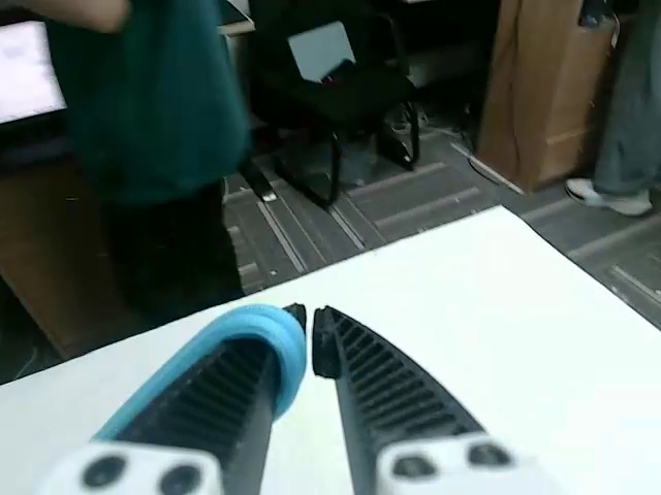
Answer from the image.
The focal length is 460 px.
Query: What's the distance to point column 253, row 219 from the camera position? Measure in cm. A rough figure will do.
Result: 214 cm
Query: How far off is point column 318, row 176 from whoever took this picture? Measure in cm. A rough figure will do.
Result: 235 cm
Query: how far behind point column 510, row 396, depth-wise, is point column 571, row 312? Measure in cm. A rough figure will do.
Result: 8 cm
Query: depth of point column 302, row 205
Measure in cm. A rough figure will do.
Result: 219 cm
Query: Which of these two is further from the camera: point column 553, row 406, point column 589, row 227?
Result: Point column 589, row 227
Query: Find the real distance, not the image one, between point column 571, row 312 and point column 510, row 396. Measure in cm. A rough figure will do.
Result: 14 cm
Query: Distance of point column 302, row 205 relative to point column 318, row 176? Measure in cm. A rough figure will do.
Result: 24 cm
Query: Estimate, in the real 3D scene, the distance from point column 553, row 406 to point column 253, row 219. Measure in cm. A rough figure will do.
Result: 182 cm
